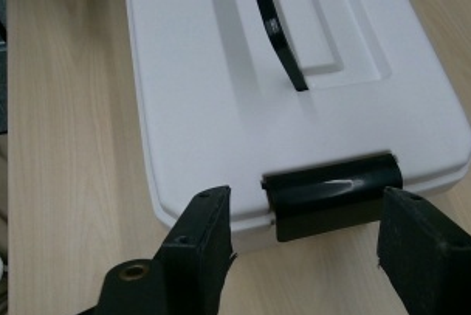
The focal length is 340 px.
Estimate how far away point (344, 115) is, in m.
0.181
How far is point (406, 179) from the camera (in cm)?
17.2
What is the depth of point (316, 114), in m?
0.180
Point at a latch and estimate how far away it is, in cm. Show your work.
Location: (332, 194)
Opposite edges: (270, 209), (402, 179)
Size in the image = √((402 − 270)² + (209 − 179)²) = 135 px
True size ≈ 6.8 cm
Distance = focal length × true size / size in the image = 340 × 6.8 / 135 = 17.1 cm
